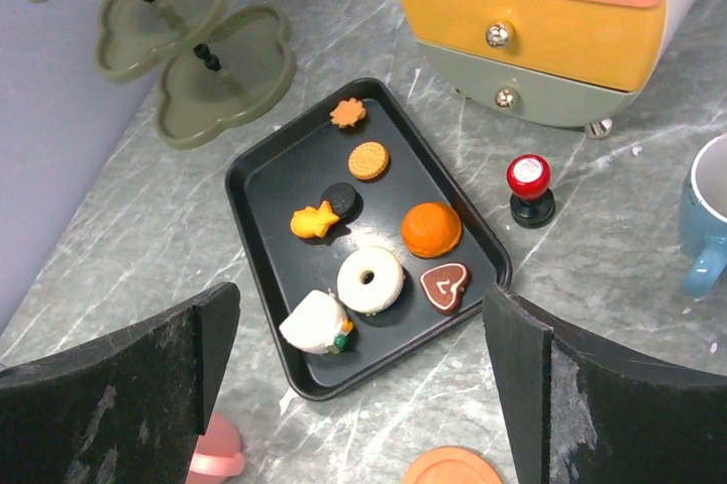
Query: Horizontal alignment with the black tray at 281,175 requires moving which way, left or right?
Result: left
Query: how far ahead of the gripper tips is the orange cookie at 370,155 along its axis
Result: approx. 32.5 cm
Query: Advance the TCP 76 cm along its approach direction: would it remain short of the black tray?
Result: no
